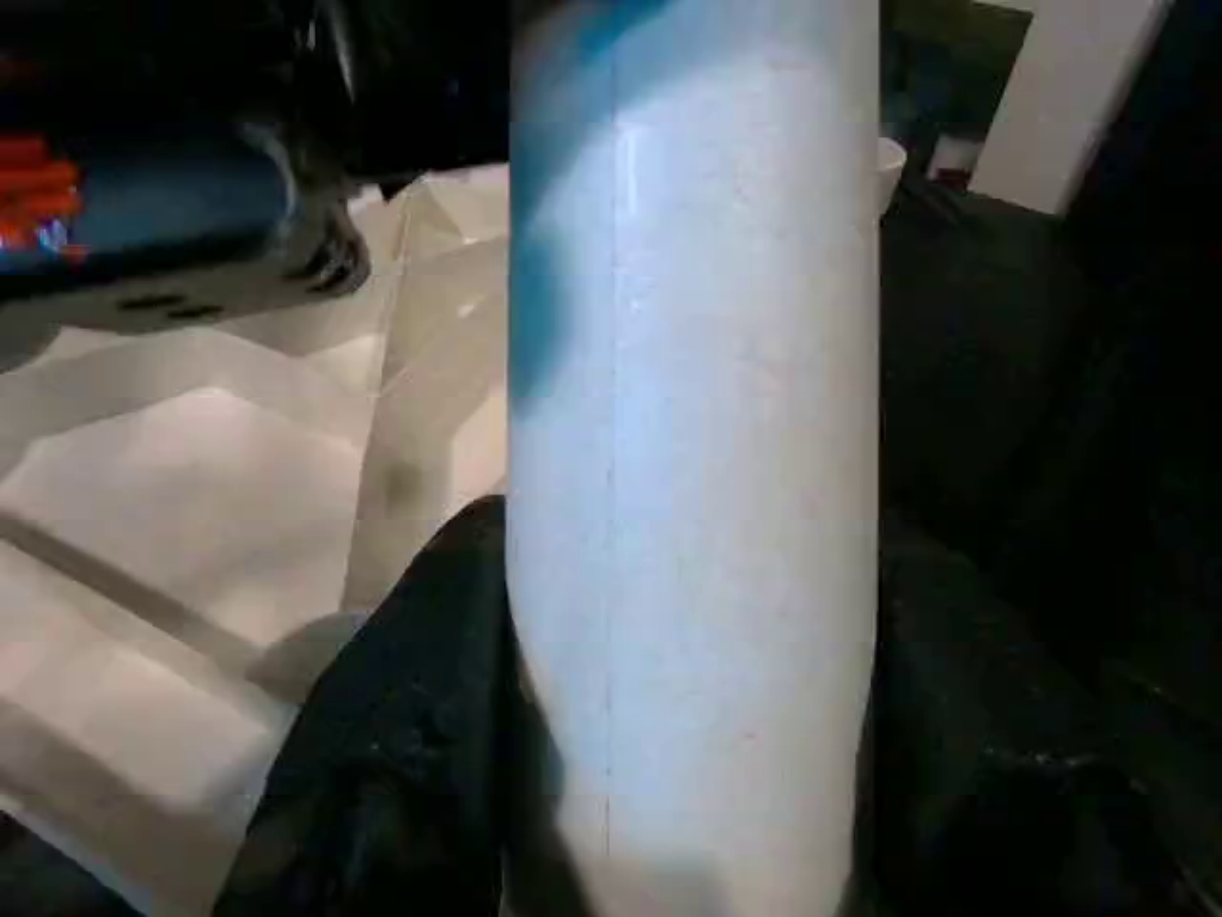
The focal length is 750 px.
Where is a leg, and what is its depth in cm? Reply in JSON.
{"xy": [688, 459], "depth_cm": 7.2}
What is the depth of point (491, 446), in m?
0.292
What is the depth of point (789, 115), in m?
0.073
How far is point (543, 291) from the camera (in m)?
0.080
